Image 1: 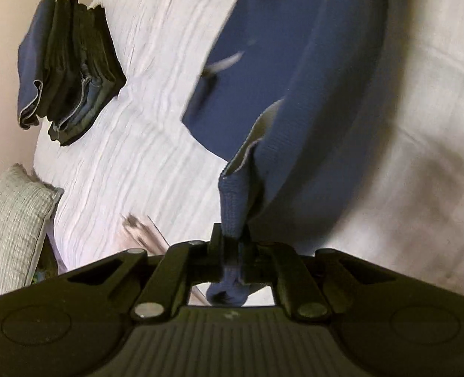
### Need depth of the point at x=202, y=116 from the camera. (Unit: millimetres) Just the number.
403

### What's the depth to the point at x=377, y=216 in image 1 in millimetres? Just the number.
259

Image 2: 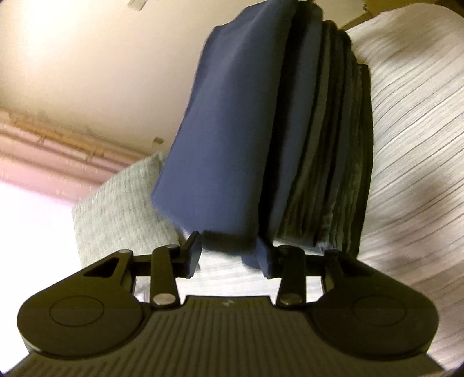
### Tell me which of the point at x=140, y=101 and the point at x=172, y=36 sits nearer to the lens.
point at x=172, y=36

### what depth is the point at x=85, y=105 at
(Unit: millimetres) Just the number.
1019

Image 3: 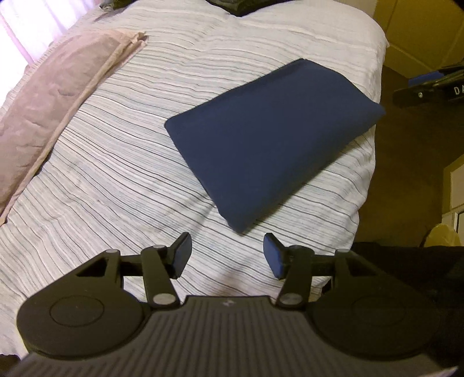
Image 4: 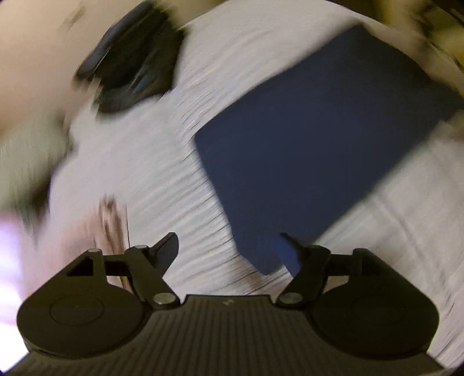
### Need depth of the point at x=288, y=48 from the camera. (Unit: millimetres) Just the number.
348

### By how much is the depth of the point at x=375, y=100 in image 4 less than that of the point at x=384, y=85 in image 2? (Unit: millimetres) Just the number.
38

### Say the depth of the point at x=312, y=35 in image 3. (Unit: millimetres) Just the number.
503

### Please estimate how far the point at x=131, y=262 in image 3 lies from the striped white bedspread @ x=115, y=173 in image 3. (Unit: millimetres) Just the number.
357

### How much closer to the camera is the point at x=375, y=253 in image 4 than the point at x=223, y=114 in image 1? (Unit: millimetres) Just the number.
206

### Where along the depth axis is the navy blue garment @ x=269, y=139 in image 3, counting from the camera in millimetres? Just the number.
371

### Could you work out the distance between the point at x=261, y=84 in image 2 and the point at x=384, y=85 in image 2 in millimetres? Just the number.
293

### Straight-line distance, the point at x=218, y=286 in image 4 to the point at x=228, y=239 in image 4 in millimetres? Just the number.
60

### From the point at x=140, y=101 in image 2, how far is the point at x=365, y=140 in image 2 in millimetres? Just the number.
1228

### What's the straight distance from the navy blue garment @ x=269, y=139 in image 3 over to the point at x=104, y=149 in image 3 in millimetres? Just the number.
352

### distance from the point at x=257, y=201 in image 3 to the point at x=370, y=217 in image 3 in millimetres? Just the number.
857

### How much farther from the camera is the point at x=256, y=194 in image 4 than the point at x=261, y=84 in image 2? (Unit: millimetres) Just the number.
131

